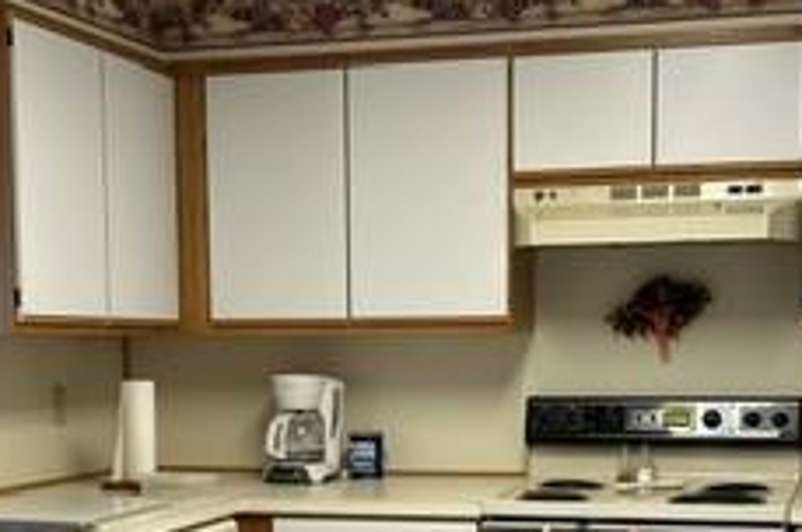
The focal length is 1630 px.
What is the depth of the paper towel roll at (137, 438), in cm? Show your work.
Edge pixels: (139, 378), (133, 486)
Real size ≈ 28.9 cm
Size in pixels = √((139 - 133)² + (486 - 378)²) = 108 px
Distance = focal length × real size / size in pixels = 1630 × 28.9 / 108 = 436.2 cm
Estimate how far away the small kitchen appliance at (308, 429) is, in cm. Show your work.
Edge pixels: (304, 373), (304, 484)
Real size ≈ 31.8 cm
Size in pixels = 484 - 373 = 111 px
Distance = focal length × real size / size in pixels = 1630 × 31.8 / 111 = 467.0 cm
